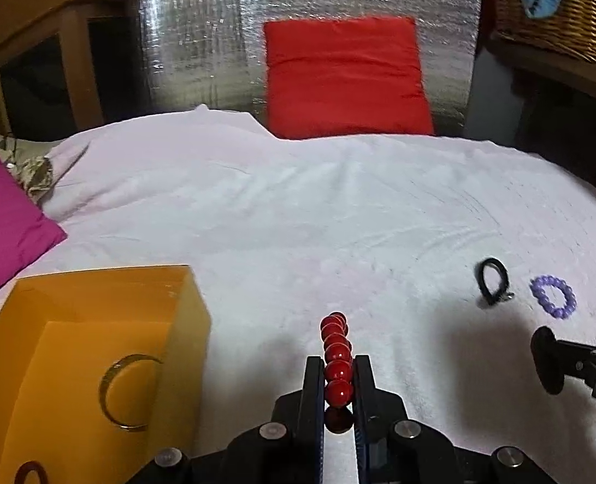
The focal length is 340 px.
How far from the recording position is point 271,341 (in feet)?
0.820

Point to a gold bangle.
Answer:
[131, 391]

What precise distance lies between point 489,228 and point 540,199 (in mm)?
164

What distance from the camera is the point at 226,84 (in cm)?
90.4

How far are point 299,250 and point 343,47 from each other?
66.1cm

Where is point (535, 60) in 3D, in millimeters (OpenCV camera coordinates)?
(556, -473, 579)

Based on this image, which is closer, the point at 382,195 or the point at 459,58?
the point at 382,195

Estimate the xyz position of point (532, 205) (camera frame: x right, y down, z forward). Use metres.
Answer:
(0.334, -0.062, 0.396)

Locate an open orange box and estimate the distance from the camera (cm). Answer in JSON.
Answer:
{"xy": [180, 342], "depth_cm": 19.1}

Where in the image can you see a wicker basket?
[579, 20]

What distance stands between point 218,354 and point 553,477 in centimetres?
26.1

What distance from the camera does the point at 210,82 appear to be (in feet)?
2.944

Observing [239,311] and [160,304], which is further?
[239,311]

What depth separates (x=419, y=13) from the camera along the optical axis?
74.1 cm

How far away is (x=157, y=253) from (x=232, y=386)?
0.199 meters

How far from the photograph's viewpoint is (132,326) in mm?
261

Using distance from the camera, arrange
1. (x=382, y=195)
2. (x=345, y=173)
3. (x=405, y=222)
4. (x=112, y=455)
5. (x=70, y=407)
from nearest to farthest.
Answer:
(x=112, y=455) < (x=70, y=407) < (x=405, y=222) < (x=382, y=195) < (x=345, y=173)

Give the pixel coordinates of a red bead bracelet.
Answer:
(334, 337)

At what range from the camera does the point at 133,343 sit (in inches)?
9.70

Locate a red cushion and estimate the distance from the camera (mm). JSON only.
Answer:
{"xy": [347, 75], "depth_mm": 734}

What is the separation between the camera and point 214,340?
0.255 metres

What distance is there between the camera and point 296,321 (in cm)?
26.3
